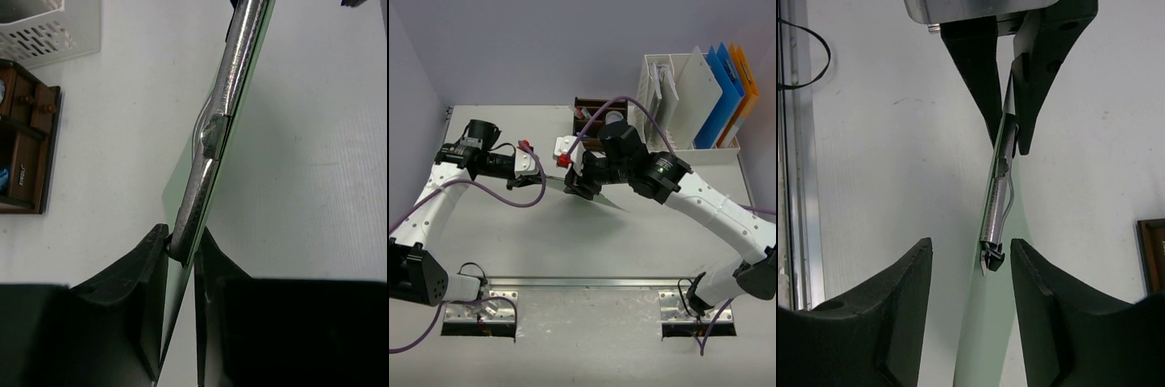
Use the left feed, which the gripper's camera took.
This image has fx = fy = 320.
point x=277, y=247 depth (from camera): 0.36 m
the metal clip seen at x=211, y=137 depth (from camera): 0.10 m
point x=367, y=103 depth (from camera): 0.37 m
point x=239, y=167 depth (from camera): 0.39 m
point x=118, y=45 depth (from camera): 0.48 m
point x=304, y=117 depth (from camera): 0.39 m
